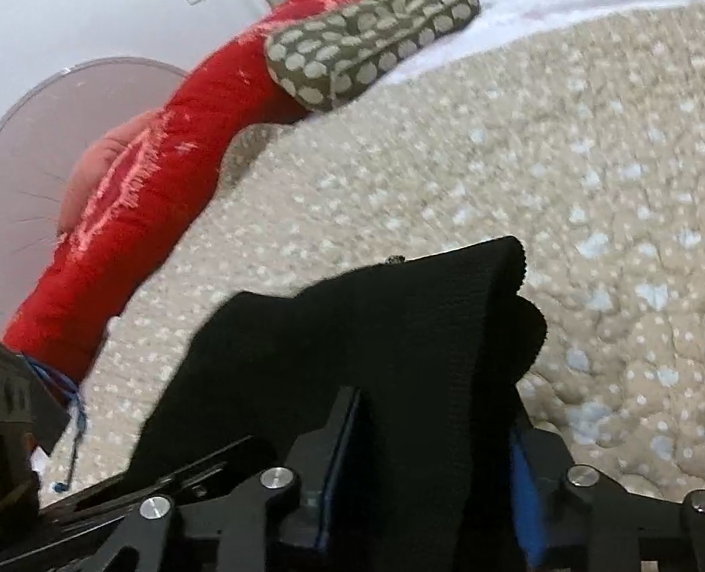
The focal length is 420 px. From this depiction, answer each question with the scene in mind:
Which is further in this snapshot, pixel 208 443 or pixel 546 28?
pixel 546 28

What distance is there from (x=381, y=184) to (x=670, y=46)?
0.299 meters

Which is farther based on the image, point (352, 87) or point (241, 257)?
point (352, 87)

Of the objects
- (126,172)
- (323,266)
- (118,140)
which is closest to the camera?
(323,266)

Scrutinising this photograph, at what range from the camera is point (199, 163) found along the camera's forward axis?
65.6 centimetres

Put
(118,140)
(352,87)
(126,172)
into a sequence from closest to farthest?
(352,87)
(126,172)
(118,140)

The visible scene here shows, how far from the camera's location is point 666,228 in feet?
0.529

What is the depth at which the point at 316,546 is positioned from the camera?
0.064m

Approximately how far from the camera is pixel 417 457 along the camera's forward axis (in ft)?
0.329

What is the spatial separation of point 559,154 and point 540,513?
0.253 meters

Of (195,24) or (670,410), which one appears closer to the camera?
(670,410)

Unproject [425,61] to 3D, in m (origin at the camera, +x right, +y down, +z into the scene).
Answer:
(0.107, -0.364, 0.601)

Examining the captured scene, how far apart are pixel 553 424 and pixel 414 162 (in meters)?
0.269

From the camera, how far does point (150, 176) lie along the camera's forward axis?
64.6 centimetres

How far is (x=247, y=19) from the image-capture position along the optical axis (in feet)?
6.601

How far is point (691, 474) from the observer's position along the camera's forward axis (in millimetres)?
95

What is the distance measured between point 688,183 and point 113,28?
7.057 feet

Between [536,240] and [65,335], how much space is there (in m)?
0.640

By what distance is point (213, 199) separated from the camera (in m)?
0.676

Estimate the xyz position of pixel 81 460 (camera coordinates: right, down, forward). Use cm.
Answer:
(-31.7, 19.1, 37.1)

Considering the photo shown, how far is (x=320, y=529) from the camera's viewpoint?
68mm

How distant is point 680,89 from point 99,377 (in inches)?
27.24

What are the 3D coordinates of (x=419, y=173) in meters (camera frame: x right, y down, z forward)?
(0.054, -0.094, 0.337)
